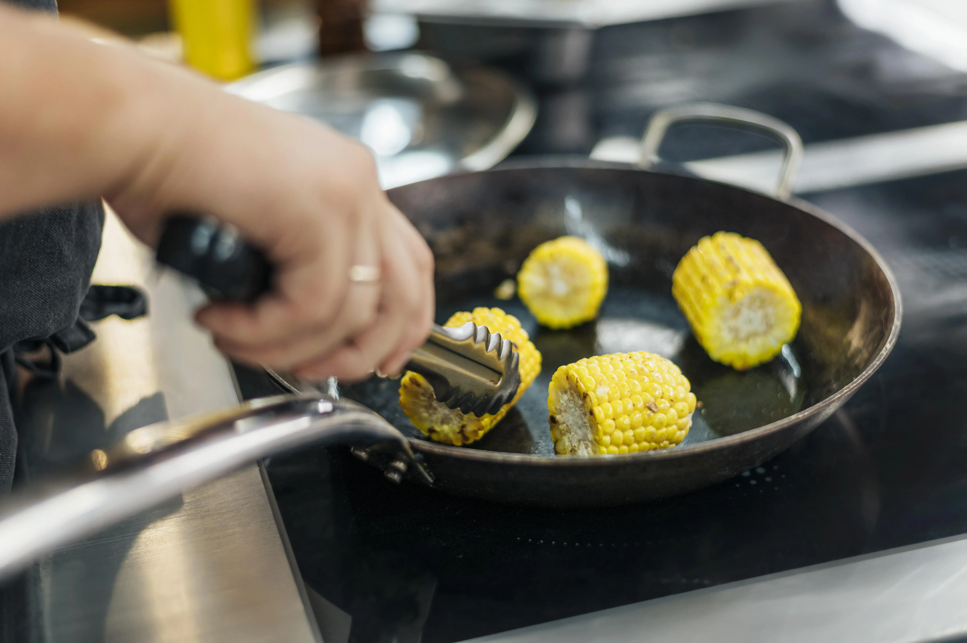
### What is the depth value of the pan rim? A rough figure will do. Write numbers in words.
Forty centimetres

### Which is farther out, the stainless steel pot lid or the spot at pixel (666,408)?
The stainless steel pot lid

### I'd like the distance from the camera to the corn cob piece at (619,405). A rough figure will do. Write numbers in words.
Forty-six centimetres

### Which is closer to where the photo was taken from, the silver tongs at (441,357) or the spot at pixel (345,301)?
The spot at pixel (345,301)

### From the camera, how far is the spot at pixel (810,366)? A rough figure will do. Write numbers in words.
Fifty-five centimetres

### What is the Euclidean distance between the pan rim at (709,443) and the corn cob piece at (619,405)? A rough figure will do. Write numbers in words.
Six centimetres

